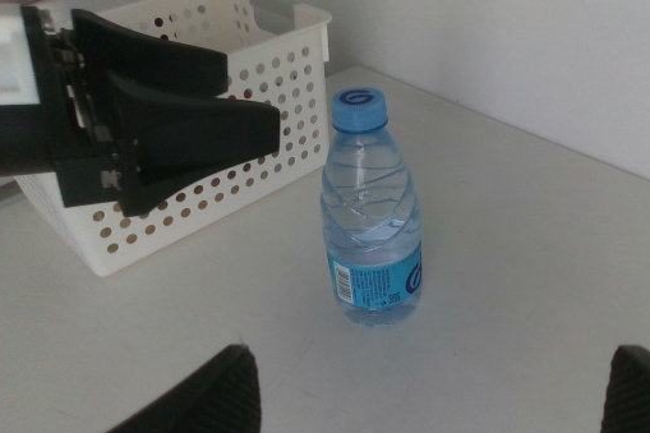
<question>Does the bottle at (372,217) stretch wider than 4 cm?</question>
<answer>Yep.</answer>
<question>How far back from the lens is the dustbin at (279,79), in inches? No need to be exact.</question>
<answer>19</answer>
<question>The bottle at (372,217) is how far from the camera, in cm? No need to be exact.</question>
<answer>34</answer>
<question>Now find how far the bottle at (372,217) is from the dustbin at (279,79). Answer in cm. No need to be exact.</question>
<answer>21</answer>
